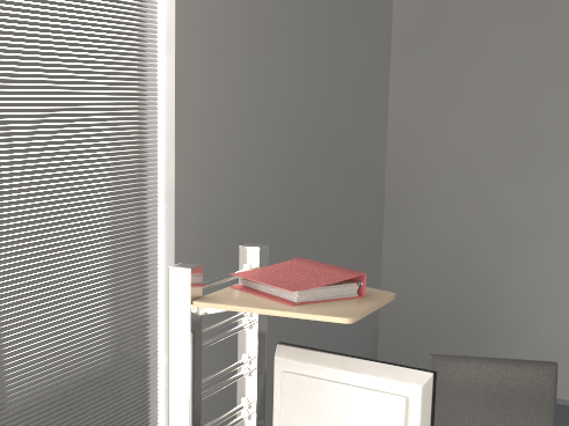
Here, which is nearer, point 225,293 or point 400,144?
point 225,293

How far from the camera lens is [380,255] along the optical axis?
7407 millimetres

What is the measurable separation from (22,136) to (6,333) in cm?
70

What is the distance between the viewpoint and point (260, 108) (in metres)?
5.30

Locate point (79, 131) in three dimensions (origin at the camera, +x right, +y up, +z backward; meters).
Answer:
(-0.78, 0.31, -3.93)

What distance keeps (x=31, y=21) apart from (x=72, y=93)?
1.12 feet

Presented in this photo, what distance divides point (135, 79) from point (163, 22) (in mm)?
329

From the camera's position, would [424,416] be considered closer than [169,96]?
Yes

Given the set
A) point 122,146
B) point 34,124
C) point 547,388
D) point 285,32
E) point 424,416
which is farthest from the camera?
point 285,32

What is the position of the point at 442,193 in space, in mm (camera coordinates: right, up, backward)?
(1086, 126, -7230)

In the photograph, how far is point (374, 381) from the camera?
285 centimetres

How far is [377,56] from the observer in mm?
7006

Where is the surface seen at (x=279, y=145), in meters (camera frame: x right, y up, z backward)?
(-0.03, 0.36, -5.57)

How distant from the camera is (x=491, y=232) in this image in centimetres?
712

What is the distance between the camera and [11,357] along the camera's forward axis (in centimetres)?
360

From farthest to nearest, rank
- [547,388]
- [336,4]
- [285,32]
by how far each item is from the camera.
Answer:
1. [336,4]
2. [285,32]
3. [547,388]

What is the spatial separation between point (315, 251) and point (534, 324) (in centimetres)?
183

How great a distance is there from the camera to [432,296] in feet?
24.0

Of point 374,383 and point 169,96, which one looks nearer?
point 374,383

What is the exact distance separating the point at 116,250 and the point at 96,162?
0.40 metres

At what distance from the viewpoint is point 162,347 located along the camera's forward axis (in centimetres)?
462

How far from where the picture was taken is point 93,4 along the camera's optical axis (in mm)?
3972

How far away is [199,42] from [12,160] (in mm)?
1360
